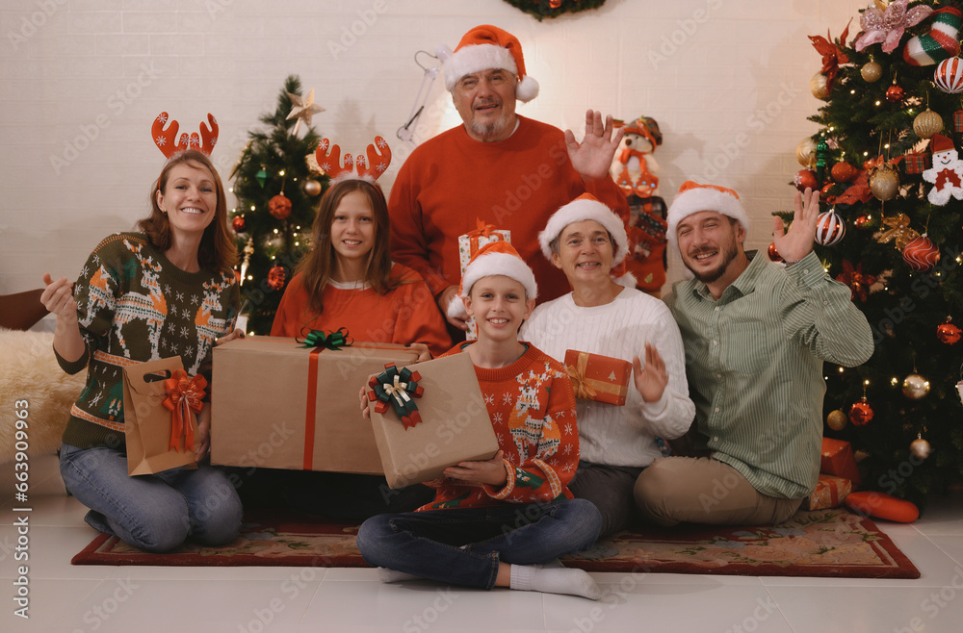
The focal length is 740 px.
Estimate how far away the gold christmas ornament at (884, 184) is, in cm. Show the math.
Opposite edges: (882, 162), (882, 201)
Real size ≈ 15.1 cm
Apparent size = 201 - 162 = 39 px
Depth = focal length * real size / apparent size = 740 * 15.1 / 39 = 286.5 cm
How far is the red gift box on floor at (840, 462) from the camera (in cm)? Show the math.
Opposite edges: (823, 437), (855, 488)
Real size ≈ 24.9 cm
Apparent size = sqrt((855 - 823)^2 + (488 - 437)^2) = 60 px
Depth = focal length * real size / apparent size = 740 * 24.9 / 60 = 307.1 cm
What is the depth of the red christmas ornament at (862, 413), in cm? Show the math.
Opposite edges: (850, 421), (870, 406)
Real size ≈ 9.8 cm
Apparent size = sqrt((870 - 850)^2 + (421 - 406)^2) = 25 px
Depth = focal length * real size / apparent size = 740 * 9.8 / 25 = 290.1 cm
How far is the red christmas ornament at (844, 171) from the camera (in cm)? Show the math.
Opposite edges: (830, 171), (858, 171)
Real size ≈ 11.3 cm
Apparent size = 858 - 830 = 28 px
Depth = focal length * real size / apparent size = 740 * 11.3 / 28 = 298.6 cm
